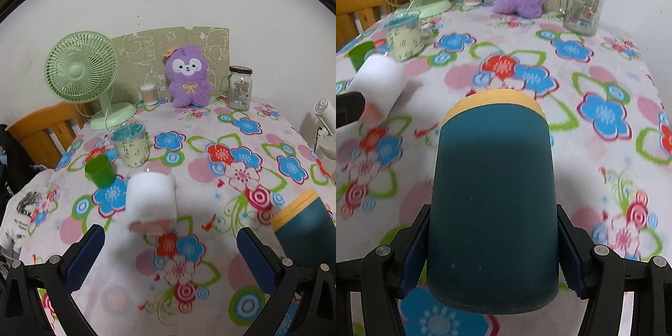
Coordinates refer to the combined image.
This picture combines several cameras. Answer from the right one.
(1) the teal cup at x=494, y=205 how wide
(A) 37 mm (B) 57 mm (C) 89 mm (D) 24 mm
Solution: B
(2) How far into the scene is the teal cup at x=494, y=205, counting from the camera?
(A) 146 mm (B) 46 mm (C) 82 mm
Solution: C
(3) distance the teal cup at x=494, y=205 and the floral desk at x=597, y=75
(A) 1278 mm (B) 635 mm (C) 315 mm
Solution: C
